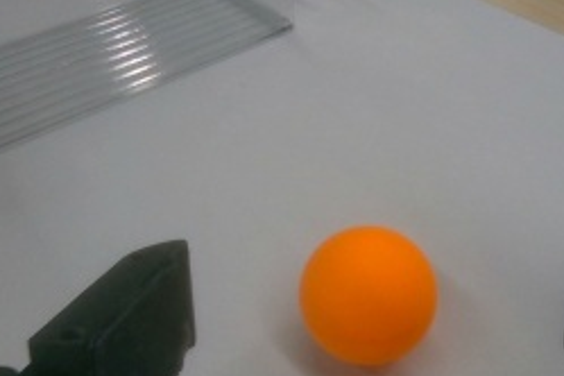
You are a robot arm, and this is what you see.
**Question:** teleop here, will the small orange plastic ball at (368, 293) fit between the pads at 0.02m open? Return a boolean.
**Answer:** False

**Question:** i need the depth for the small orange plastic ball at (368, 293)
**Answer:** 0.133m.

